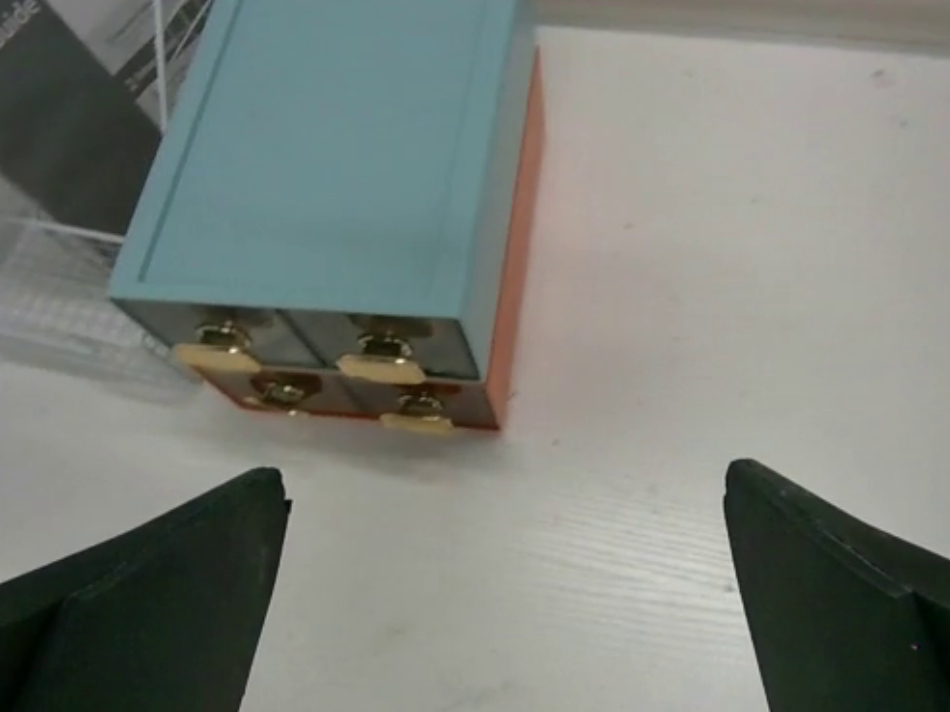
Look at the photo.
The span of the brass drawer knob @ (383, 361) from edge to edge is 2.2 centimetres.
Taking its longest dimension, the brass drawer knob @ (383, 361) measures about 3.4 centimetres.
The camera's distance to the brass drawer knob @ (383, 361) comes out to 33.6 centimetres.
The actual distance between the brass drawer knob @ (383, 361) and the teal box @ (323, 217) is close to 7.1 centimetres.
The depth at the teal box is 34.1 centimetres.
